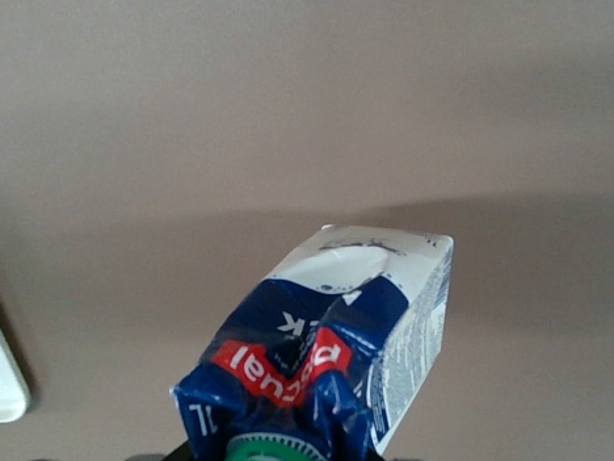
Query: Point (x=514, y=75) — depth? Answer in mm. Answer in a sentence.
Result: The depth of point (x=514, y=75) is 302 mm.
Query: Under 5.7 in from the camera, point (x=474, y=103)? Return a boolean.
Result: False
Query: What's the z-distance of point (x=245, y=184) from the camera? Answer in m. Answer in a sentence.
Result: The camera sees point (x=245, y=184) at a depth of 0.355 m.
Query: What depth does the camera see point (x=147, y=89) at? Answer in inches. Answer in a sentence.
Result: The distance from the camera to point (x=147, y=89) is 13.4 in.
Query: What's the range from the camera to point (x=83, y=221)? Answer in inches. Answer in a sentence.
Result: Point (x=83, y=221) is at a depth of 15.2 in.
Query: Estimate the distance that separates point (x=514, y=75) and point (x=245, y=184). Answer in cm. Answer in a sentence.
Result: From point (x=514, y=75) to point (x=245, y=184) it is 18.4 cm.
